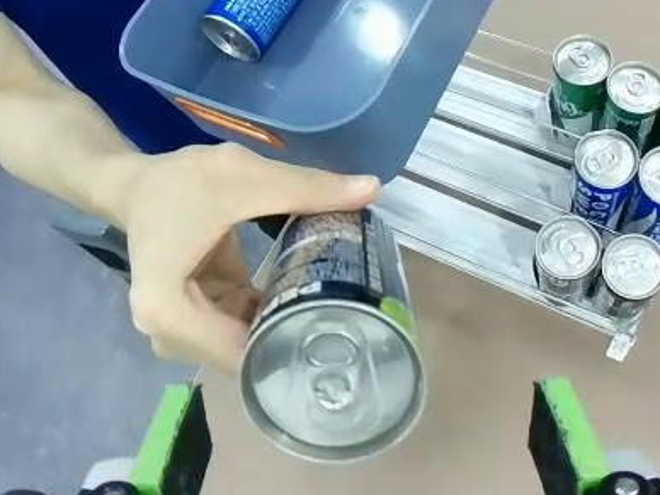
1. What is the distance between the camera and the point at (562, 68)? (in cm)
48.0 cm
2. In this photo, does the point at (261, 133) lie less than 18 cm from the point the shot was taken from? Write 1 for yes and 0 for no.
0
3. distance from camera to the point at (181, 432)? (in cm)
12.6 cm
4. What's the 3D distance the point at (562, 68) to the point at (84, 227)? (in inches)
47.4 in
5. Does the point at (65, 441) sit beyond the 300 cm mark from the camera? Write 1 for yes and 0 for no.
0
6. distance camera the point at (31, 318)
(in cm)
186.7 cm
